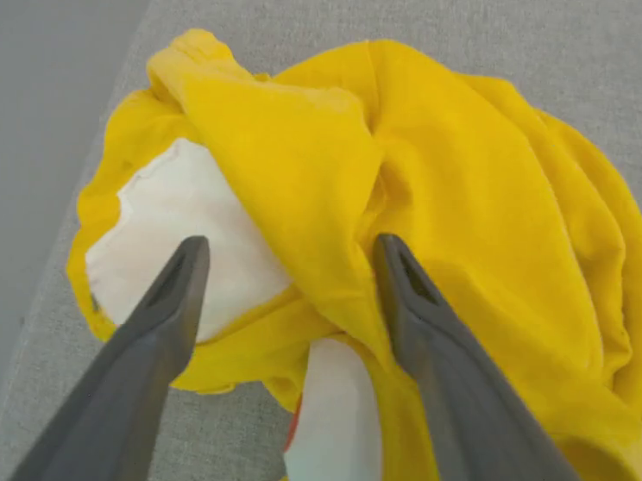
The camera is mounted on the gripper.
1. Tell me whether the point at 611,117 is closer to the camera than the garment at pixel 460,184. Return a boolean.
false
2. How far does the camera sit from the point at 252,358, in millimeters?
Roughly 115 millimeters from the viewpoint.
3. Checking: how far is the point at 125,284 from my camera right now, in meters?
That's 0.115 meters.
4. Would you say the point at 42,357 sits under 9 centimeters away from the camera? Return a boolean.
false
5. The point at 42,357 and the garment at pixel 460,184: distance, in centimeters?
I get 18.8 centimeters.
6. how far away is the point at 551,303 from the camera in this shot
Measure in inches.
The point at 551,303 sits about 4.8 inches away.
